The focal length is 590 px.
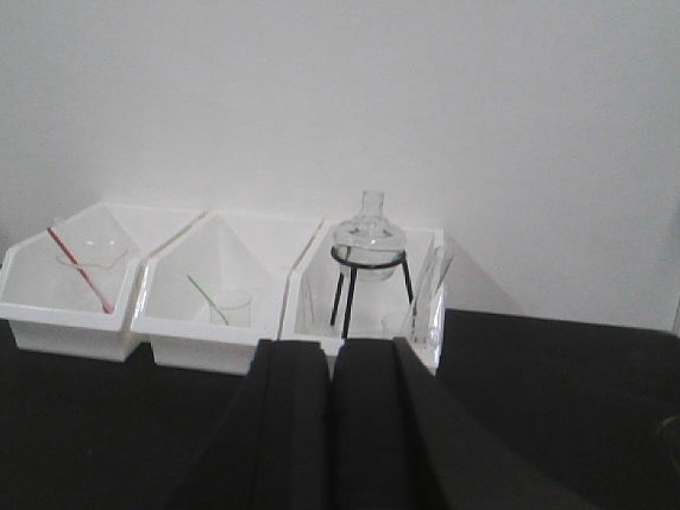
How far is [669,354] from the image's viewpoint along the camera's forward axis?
70.9cm

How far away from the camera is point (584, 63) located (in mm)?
664

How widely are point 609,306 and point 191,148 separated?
0.578m

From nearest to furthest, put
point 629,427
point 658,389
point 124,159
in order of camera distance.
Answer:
point 629,427 → point 658,389 → point 124,159

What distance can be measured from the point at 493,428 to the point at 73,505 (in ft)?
1.215

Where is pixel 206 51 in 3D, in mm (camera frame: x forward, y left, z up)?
(723, 167, 255)

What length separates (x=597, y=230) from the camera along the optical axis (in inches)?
28.75

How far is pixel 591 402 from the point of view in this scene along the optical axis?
618mm

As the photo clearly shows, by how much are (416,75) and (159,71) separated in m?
0.326

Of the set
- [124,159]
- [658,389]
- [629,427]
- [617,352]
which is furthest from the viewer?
[124,159]

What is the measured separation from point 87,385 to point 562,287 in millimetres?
572

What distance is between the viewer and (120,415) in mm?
564

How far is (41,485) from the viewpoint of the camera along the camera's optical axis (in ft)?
1.581

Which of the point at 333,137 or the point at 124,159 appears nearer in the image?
the point at 333,137

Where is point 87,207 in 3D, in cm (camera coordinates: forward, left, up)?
(82.9, 35.8, 6.8)

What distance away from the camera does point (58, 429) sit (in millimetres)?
544

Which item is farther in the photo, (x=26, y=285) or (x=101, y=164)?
(x=101, y=164)

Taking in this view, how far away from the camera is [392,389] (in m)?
0.102

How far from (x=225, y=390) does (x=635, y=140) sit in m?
0.539

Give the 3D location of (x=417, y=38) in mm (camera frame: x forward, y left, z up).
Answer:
(680, -91, 254)

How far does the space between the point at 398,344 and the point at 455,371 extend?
563mm

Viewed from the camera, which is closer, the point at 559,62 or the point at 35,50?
the point at 559,62

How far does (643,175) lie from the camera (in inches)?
27.48
